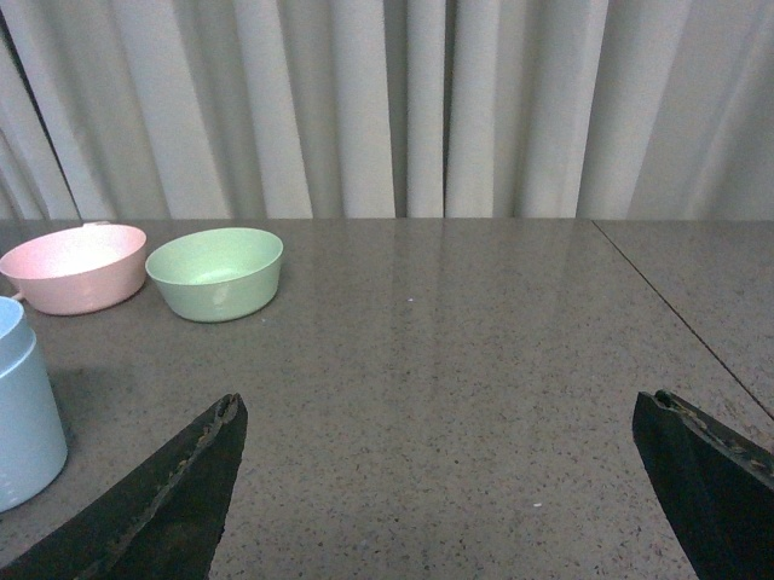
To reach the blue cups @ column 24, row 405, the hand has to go left.
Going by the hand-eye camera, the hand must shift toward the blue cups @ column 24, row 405 down.
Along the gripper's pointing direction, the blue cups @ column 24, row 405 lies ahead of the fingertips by 10.8 centimetres.
